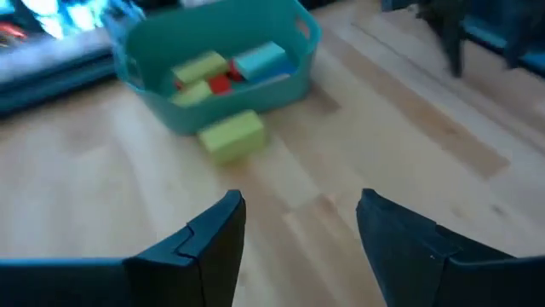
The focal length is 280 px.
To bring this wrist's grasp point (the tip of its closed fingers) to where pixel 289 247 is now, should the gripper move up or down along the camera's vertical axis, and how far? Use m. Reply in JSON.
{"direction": "down", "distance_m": 0.061}

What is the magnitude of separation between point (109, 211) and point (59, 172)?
9.1cm

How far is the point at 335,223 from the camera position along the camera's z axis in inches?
9.95

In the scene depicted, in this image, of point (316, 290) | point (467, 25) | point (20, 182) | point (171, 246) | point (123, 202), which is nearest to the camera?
point (171, 246)

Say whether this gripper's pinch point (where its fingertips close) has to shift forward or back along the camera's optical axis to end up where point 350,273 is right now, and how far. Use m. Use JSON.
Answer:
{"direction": "forward", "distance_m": 0.117}

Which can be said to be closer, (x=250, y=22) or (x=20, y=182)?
(x=20, y=182)

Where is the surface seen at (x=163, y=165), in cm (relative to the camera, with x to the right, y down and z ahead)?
(-12.3, 1.0, 30.5)

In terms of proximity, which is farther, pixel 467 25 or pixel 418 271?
pixel 467 25

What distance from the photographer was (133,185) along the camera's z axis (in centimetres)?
29.2

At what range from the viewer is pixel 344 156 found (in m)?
0.295

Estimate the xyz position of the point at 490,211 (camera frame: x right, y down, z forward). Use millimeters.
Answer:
(197, 51, 249)

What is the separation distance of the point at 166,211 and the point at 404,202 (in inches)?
9.08

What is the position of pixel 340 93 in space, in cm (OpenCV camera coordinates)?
(8.3, -8.0, 35.2)

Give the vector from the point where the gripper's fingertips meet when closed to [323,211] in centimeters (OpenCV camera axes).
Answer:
(3.5, 3.3, 15.1)

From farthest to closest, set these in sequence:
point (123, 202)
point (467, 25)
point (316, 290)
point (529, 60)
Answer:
point (467, 25) → point (529, 60) → point (123, 202) → point (316, 290)

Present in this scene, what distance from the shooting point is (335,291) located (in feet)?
0.719

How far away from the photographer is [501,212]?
0.247m

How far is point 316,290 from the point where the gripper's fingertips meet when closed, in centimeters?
14.4

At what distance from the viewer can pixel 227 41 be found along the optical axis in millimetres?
384

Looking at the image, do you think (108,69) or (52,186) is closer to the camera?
(52,186)

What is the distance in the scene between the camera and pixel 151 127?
340mm

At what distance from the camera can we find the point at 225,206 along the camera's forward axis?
87 millimetres

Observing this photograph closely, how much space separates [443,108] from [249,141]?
0.234 metres

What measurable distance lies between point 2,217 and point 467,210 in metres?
0.457

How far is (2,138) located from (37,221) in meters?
0.154

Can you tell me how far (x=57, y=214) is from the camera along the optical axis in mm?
277

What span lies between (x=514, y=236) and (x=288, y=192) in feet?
0.655
